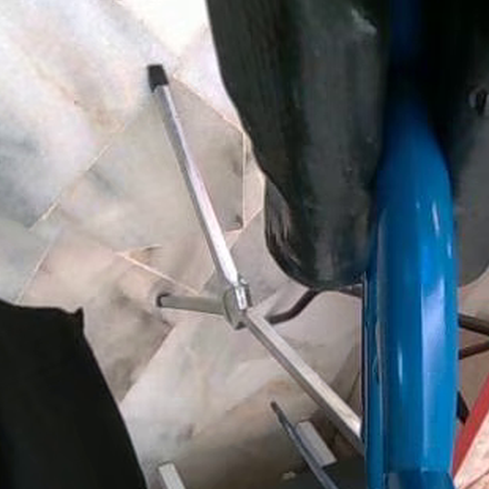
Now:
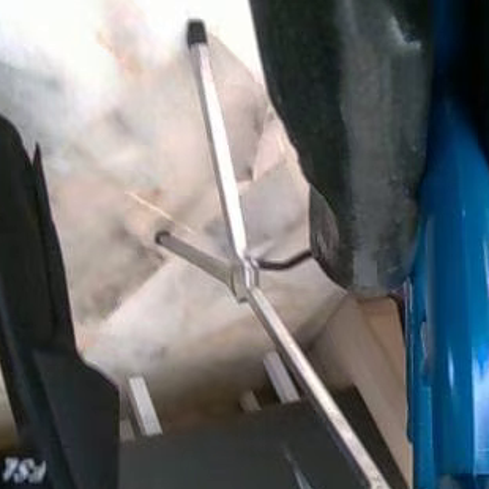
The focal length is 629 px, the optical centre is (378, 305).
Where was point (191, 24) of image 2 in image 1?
[151, 68]
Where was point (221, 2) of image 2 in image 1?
[178, 44]
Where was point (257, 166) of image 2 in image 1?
[245, 211]
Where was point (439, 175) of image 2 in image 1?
on the gripper
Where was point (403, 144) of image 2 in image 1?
on the gripper
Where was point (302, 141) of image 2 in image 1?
on the gripper
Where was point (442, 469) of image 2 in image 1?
on the gripper
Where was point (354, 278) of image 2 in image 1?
on the gripper
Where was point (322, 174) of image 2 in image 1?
on the gripper
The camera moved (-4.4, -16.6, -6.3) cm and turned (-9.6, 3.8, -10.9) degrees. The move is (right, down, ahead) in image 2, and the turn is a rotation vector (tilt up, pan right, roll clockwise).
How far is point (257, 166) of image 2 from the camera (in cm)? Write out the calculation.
Match in image 1: (245, 211)
Lens distortion: small
Without the rotation = (245, 211) rotated by (9.6, -3.8, 10.9) degrees = (226, 68)
Shift in y = 68 - 166 = -98 px
Pixels from centre = 68 - 305 = -237 px
Depth = (focal length * move down - pixels from centre * move ahead) / shift = (629 * (-16.6) - (-237) * (-6.3)) / (-98) = (-10441.4 - 1493.1) / (-98) = -11934.5 / (-98) = 121.8 cm
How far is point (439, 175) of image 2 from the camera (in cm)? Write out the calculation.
Match in image 1: it moves with the camera, so can't triangulate
Depth by eye: about 6.7 cm
